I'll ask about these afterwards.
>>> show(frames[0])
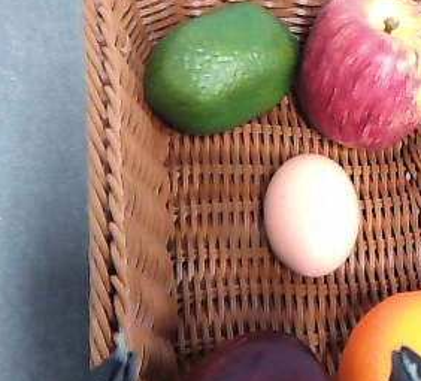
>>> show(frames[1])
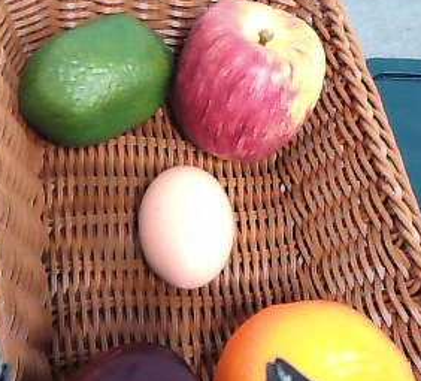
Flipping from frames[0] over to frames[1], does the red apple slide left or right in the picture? left
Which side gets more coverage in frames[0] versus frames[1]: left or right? left
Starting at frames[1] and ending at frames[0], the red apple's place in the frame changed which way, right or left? right
